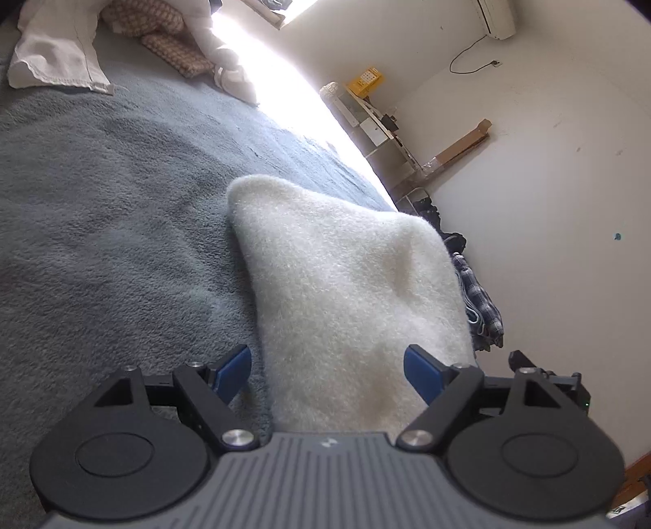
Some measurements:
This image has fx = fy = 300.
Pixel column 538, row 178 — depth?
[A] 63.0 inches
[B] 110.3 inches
[A]
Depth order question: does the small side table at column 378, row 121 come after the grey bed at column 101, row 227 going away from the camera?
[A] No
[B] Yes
[B]
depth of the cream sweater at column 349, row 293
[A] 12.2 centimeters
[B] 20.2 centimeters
[B]
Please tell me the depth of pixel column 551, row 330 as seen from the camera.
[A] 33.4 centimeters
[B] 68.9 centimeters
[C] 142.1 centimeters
[C]
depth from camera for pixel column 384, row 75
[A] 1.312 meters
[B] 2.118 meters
[B]
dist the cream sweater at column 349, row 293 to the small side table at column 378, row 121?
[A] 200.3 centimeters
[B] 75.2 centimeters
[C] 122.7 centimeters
[A]
